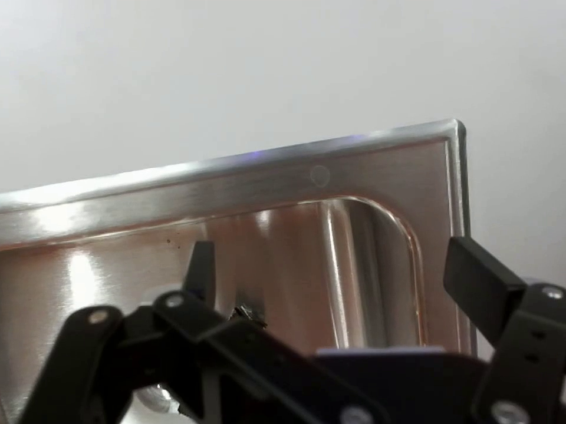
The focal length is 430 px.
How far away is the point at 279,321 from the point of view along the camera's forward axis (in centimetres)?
39.2

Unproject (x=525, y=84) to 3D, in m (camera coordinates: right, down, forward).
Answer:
(0.136, -0.072, 0.254)

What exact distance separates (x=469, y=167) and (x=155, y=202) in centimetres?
18.8

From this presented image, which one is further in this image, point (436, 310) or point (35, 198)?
point (436, 310)

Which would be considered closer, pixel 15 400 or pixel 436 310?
pixel 436 310

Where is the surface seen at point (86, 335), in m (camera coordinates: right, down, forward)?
(-0.046, 0.029, 0.097)

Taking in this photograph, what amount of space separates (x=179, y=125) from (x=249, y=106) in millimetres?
43

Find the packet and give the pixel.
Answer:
(246, 313)

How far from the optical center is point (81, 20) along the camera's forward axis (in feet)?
0.771

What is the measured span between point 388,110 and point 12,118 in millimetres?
221

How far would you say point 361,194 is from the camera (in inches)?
10.23

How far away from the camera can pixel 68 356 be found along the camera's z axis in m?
0.090

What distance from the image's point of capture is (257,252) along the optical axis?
37.5 cm

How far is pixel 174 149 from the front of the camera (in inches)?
10.00

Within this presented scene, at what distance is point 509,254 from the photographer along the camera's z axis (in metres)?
0.279

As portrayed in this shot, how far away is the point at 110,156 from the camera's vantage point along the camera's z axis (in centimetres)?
25.2

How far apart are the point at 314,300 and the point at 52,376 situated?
1.028ft

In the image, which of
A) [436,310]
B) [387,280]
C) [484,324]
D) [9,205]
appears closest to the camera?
[484,324]
